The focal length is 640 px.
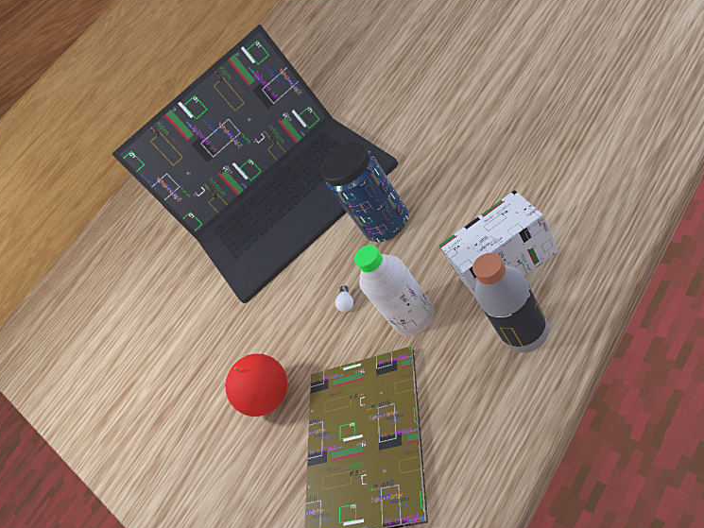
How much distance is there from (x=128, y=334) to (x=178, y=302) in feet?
0.34

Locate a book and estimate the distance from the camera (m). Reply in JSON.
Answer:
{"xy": [365, 449], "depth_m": 0.725}

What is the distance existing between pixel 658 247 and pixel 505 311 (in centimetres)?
20.8

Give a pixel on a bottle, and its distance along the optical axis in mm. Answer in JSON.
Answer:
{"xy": [509, 304], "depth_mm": 644}

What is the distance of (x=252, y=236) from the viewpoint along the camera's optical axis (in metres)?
1.06

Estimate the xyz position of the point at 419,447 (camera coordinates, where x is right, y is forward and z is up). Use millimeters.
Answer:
(74, 700, -202)

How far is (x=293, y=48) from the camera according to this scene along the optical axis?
1.43 m

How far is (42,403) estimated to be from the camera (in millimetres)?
1093

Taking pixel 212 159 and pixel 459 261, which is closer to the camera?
pixel 459 261

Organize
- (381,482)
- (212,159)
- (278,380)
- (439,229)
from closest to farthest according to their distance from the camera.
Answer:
(381,482)
(278,380)
(439,229)
(212,159)

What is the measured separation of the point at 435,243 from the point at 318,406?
271mm

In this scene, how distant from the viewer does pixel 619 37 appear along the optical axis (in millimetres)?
938

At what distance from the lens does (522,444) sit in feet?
2.14

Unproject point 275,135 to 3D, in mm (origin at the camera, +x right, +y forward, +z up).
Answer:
(-137, 1135, 229)

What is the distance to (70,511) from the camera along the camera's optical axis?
88.57 inches

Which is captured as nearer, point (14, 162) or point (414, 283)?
point (414, 283)

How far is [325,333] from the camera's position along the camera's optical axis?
0.87 metres

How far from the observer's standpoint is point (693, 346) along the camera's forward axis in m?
1.56

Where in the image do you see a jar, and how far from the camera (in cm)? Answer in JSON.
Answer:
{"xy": [365, 192], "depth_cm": 84.5}

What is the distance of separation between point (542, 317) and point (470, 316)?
0.10m
